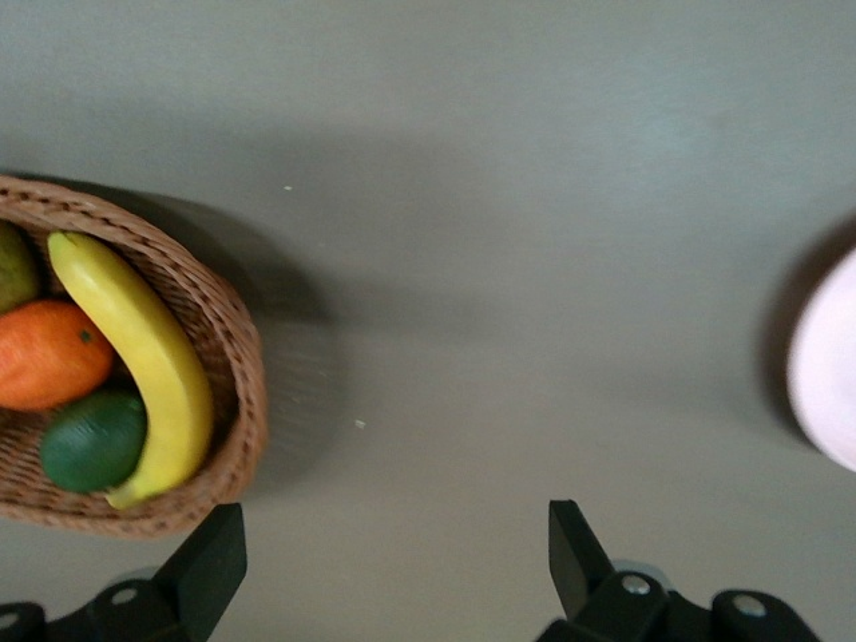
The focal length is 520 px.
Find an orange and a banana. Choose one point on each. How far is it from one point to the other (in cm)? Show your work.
Orange: pixel (55, 353), depth ~ 32.7 cm
Banana: pixel (158, 355), depth ~ 32.6 cm
Offset across the image ~ 6.7 cm
Depth offset = 32.7 - 32.6 = 0.1 cm
Straight-line distance = sqrt(offset across the image**2 + depth offset**2) = sqrt(6.7**2 + 0.1**2) = 6.7 cm
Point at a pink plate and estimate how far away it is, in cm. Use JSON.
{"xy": [821, 360], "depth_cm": 32.9}
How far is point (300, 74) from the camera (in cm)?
31.7
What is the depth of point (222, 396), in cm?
37.3
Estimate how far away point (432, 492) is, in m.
0.408
